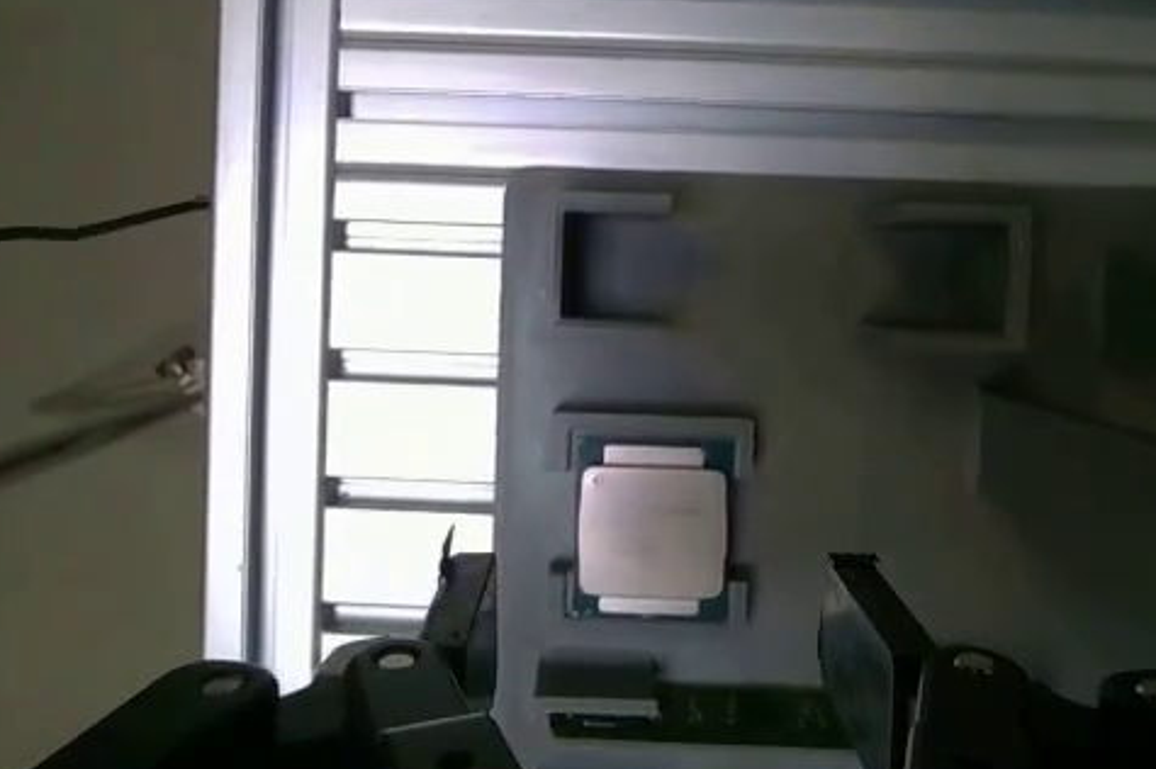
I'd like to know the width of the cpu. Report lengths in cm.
The cpu has a width of 4.2 centimetres.
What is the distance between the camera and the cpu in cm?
The distance between the lens and the cpu is 27.5 centimetres.
